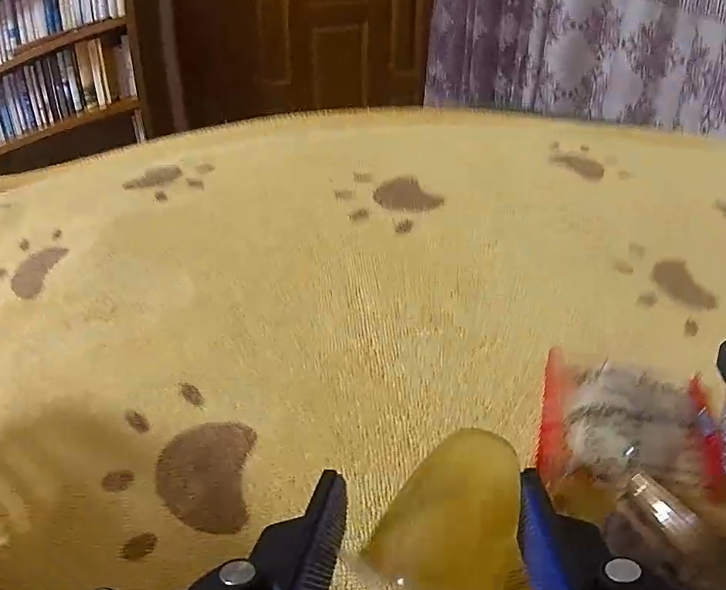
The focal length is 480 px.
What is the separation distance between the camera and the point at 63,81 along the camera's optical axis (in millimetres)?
1130

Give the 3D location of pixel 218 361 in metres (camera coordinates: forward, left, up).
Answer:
(0.187, 0.059, -0.025)

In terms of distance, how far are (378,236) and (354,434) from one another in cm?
11.9

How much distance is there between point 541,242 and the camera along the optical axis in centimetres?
24.7

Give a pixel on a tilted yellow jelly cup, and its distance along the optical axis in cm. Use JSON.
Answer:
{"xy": [453, 530], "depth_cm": 12.6}

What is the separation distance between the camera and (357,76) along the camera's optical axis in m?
1.462

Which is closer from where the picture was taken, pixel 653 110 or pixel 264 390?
pixel 264 390

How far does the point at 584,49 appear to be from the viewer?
81.4cm

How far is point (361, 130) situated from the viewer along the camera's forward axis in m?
0.357

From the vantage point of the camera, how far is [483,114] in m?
0.391

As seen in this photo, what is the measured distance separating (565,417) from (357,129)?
285mm

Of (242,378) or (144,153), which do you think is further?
(144,153)

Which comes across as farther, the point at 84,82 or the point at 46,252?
the point at 84,82

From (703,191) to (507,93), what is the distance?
93.7 centimetres

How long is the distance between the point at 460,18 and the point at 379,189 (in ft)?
3.580

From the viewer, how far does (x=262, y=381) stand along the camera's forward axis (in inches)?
7.06

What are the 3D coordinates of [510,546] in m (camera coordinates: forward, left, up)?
(0.120, -0.042, -0.073)

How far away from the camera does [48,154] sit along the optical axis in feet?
4.408
